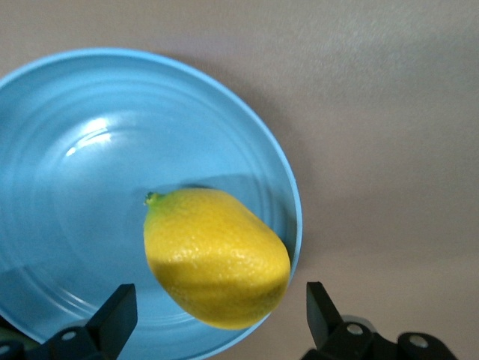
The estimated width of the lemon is 5.7 cm.
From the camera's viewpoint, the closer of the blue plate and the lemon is the lemon.
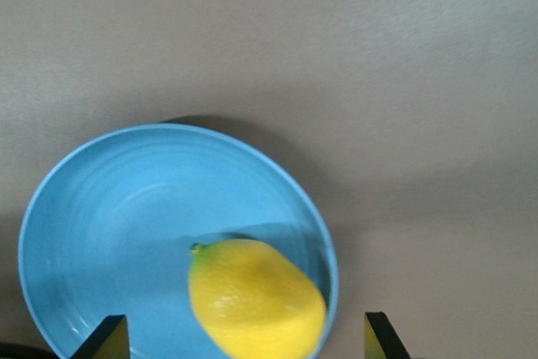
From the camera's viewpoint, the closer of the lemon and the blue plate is the lemon.
